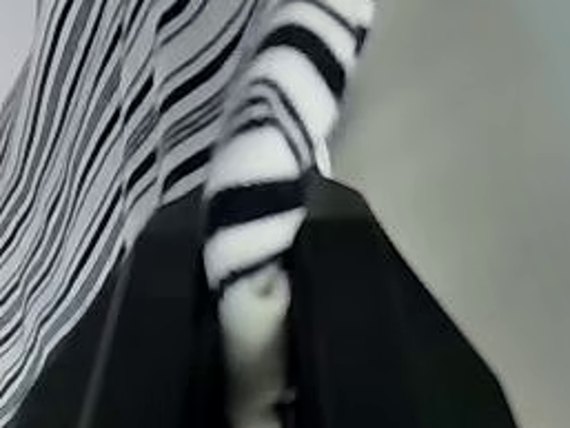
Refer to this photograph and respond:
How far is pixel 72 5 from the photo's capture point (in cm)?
22.4

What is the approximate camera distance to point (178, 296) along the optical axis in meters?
0.064

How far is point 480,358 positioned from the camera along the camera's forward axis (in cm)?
6.5

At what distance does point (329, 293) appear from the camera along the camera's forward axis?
0.211 ft

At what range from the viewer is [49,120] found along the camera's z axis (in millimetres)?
240

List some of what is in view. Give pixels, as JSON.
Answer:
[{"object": "striped hem", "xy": [242, 182]}]

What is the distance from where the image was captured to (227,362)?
2.67 inches
